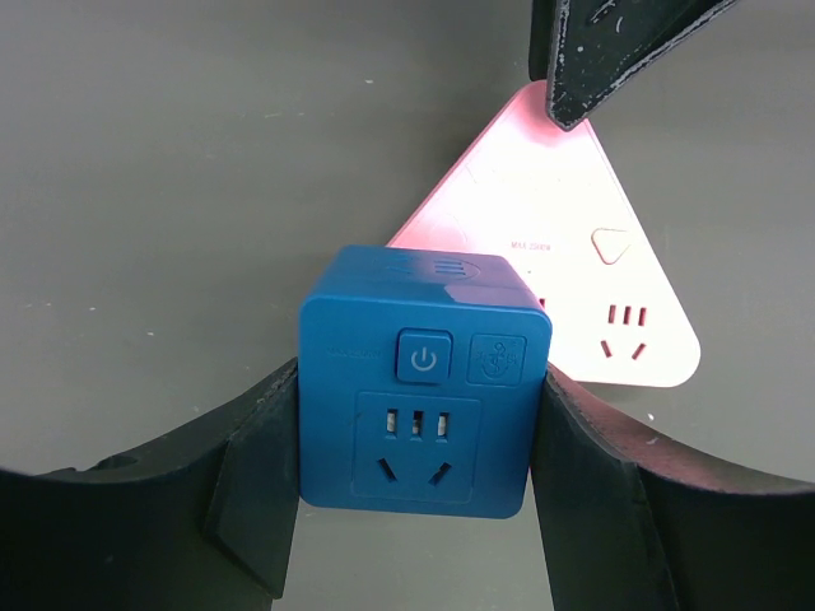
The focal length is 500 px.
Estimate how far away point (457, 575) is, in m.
0.218
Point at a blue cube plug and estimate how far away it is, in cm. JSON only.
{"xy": [425, 344], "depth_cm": 11.4}
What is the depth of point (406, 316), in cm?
11.4
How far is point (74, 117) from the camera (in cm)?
22.3
